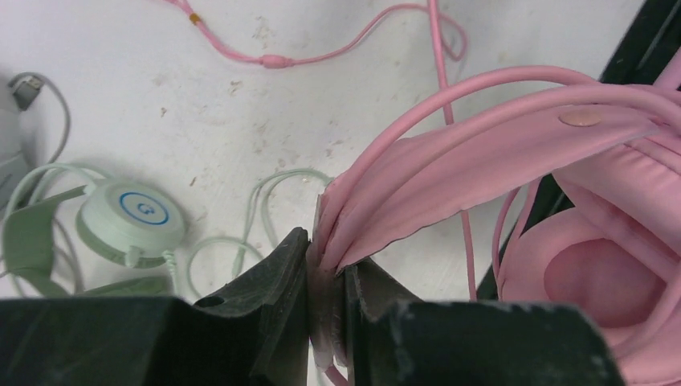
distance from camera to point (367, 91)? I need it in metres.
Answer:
approx. 0.387 m
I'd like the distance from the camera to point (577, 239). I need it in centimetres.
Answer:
approx. 15.8 cm
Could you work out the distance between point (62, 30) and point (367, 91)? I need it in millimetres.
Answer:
approx. 391 mm
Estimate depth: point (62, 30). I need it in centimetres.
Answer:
approx. 43.0 cm
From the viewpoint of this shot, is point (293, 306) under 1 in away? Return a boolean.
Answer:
false
